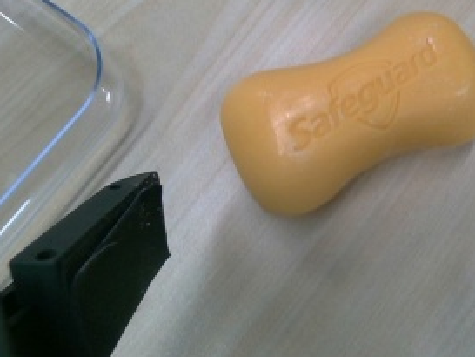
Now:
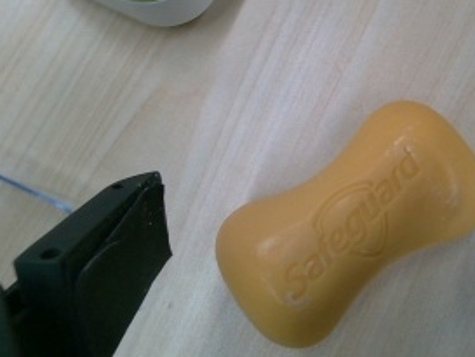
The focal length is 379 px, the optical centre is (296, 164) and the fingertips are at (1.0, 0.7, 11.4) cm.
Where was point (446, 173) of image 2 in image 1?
[460, 69]
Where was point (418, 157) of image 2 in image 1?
[438, 50]
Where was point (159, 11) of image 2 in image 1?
out of view
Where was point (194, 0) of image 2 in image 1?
out of view
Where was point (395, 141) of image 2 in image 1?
[419, 32]
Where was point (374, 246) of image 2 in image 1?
[382, 119]
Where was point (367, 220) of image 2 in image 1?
[380, 93]
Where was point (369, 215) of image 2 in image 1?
[383, 89]
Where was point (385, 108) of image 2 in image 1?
[412, 15]
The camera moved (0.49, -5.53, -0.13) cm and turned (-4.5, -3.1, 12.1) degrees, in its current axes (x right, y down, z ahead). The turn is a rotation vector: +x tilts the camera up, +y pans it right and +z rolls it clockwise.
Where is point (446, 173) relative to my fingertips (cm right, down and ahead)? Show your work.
Same point in image 1: (460, 69)
Lens distortion: small
Corrected for the turn = (460, 69) rotated by (4.5, 3.1, -12.1) degrees = (461, -2)
Disparity in y = -2 − 173 = -175 px
Pixels from centre = -2 − 164 = -166 px
Depth = (focal length × move down − pixels from centre × move ahead) / disparity = (379 × (-5.53) − (-166) × (-0.13)) / (-175) = (-2095.87 − 21.58) / (-175) = -2117.45 / (-175) = 12.1 cm
Right of the camera = (x − centre x) × depth / focal length = (446 − 296) × 12.1 / 379 = 4.8 cm
Down from the camera = (y − centre y) × depth / focal length = (173 − 164) × 12.1 / 379 = 0.3 cm
From the fingertips = (right, down, depth) − fingertips = (4.8, 0.3, 12.1) − (1.0, 0.7, 11.4) = (3.8, -0.4, 0.7) cm
Would the fingertips close on that exact spot? maybe
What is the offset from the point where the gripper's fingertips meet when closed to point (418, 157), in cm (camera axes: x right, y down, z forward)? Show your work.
Same point in image 1: (438, 50)
Lens distortion: small
Corrected for the turn = (438, 50) rotated by (4.5, 3.1, -12.1) degrees = (435, -17)
Disparity in y = -17 − 157 = -174 px
Pixels from centre = -17 − 164 = -181 px
Depth = (focal length × move down − pixels from centre × move ahead) / disparity = (379 × (-5.53) − (-181) × (-0.13)) / (-174) = (-2095.87 − 23.53) / (-174) = -2119.4 / (-174) = 12.2 cm
Right of the camera = (x − centre x) × depth / focal length = (418 − 296) × 12.2 / 379 = 3.9 cm
Down from the camera = (y − centre y) × depth / focal length = (157 − 164) × 12.2 / 379 = -0.2 cm
From the fingertips = (right, down, depth) − fingertips = (3.9, -0.2, 12.2) − (1.0, 0.7, 11.4) = (2.9, -0.9, 0.8) cm
Would the fingertips close on that exact spot? maybe
